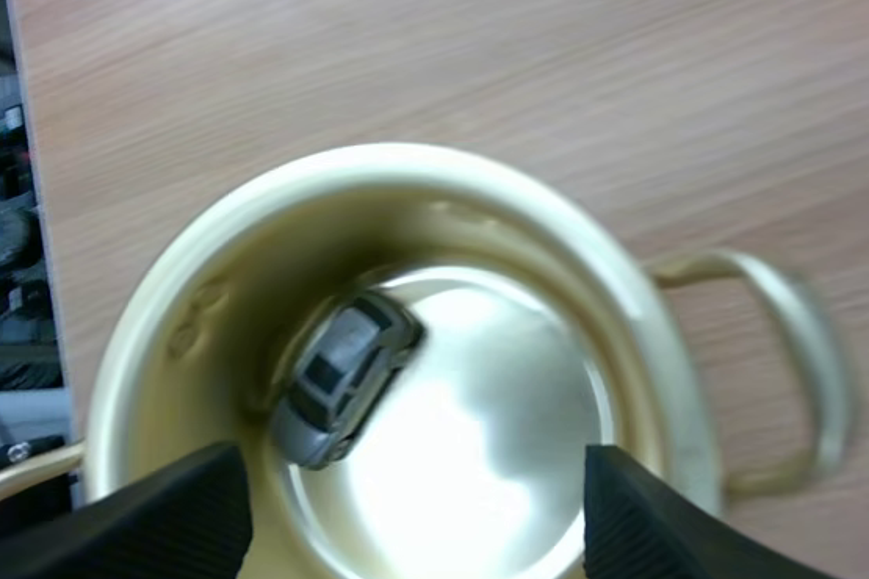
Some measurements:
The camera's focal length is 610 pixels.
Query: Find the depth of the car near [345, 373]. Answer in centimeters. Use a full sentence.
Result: The z-distance from the camera to the car near [345, 373] is 20.2cm.
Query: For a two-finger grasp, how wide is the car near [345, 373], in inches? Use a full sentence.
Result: The true width of the car near [345, 373] is 1.2in.
